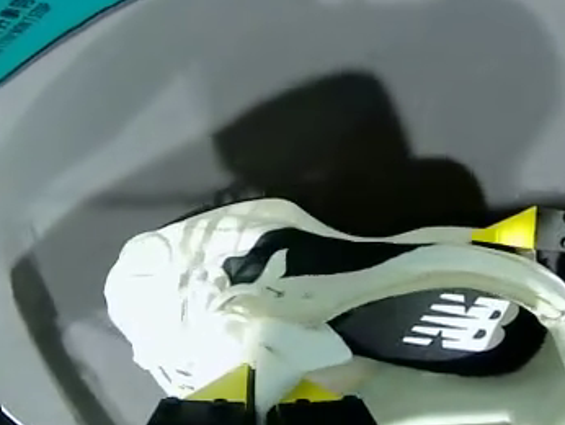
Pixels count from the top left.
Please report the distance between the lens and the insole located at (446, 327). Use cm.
15.2 cm.
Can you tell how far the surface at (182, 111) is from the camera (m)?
0.242 m.
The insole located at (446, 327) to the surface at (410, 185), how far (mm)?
84 mm.
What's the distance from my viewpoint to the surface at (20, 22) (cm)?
22.7 cm.
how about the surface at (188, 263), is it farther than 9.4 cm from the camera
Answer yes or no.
Yes.
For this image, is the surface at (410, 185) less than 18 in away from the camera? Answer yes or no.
Yes.
